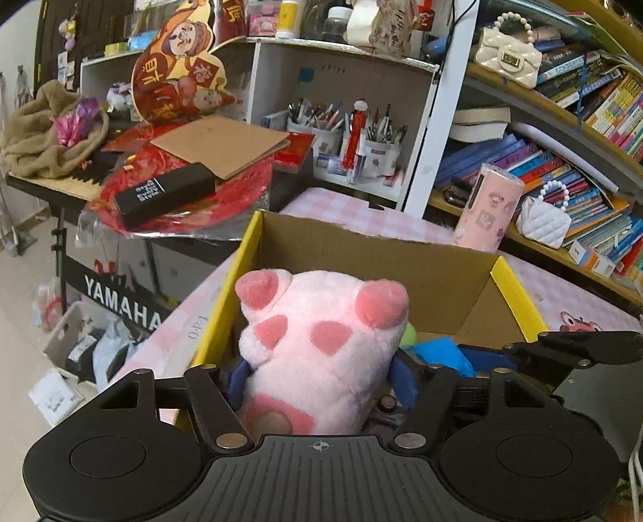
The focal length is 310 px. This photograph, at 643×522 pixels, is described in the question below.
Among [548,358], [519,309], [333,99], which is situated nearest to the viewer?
[548,358]

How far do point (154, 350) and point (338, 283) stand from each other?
0.732ft

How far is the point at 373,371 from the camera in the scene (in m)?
0.108

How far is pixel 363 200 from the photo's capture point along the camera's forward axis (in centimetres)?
61.3

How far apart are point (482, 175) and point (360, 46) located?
12.00 inches

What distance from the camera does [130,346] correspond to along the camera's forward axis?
27.54 inches

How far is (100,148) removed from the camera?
577 mm

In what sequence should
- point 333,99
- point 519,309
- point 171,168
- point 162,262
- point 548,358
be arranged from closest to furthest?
point 548,358 < point 519,309 < point 171,168 < point 333,99 < point 162,262

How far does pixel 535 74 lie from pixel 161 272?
1.291m

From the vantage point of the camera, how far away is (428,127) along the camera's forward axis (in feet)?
1.657

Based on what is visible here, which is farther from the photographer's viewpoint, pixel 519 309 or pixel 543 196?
pixel 543 196

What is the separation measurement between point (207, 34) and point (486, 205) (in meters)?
0.661

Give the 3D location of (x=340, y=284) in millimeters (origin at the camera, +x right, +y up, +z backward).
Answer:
(8, -10, -126)

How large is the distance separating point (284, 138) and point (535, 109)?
54.9cm

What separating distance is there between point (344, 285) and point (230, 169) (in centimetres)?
44.0

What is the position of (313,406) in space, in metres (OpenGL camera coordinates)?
(-0.003, -0.050, -0.096)

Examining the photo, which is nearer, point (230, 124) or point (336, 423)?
point (336, 423)

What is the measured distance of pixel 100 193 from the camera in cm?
44.6

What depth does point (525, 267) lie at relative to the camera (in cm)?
52.5

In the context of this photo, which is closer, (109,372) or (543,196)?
(543,196)

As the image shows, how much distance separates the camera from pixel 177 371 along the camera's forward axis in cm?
23.9

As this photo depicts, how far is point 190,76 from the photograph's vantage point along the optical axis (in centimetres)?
55.0

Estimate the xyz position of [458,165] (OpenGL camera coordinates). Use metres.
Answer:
(0.294, 0.211, -0.590)
